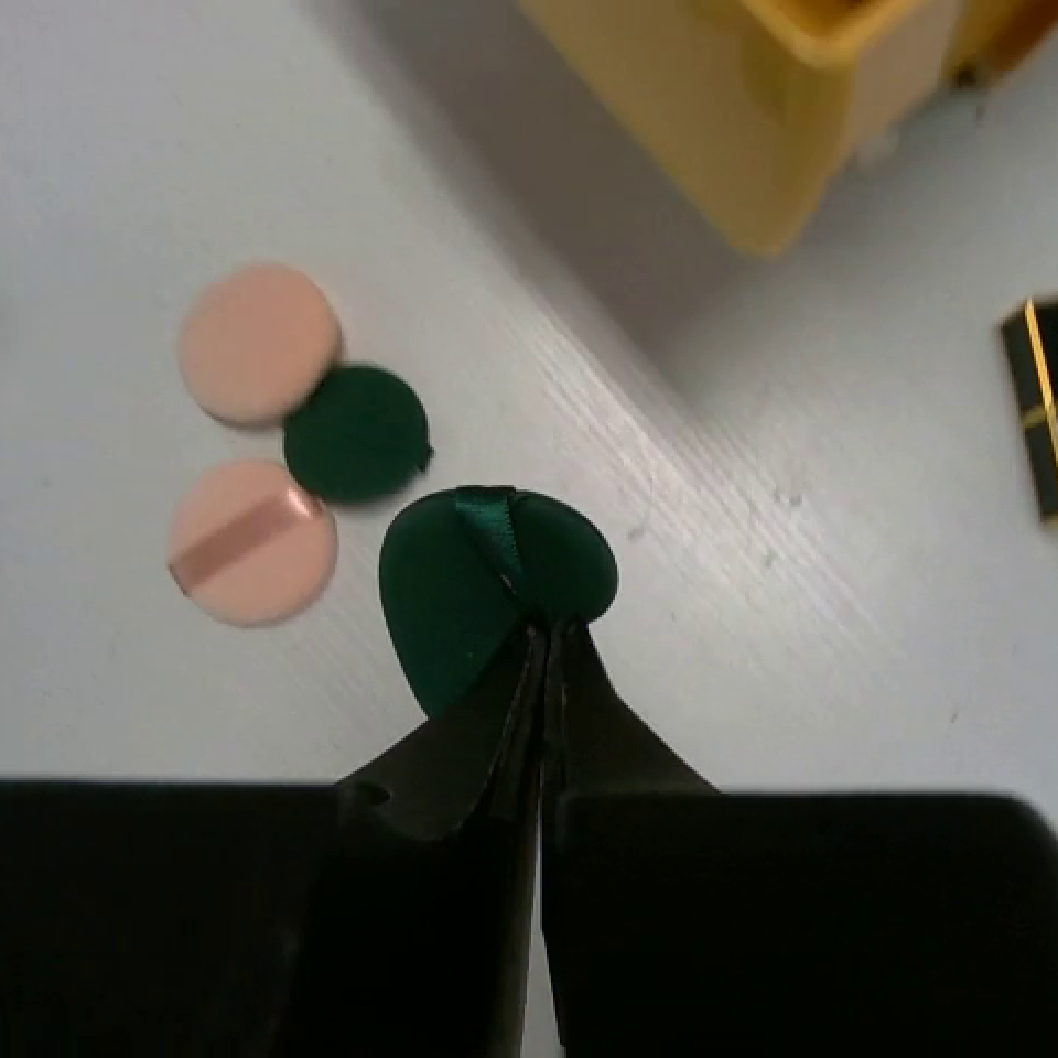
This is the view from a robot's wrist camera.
**At what distance from the camera does the bench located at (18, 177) appear?
[1] 12.9 in
[2] 20.7 in**
1

**Any idea how wide the dark green disc located at (353, 435) is?
[1] 2.0 in
[2] 0.9 in
[3] 4.2 in**
1

**Find the distance between the dark green disc located at (353, 435) and the camera.
[1] 3.8 in
[2] 6.7 in
[3] 12.0 in
[4] 21.5 in**
3

**Estimate the camera's range to the striped pink disc located at (247, 541).
[1] 8.5 in
[2] 11.9 in
[3] 6.0 in**
2

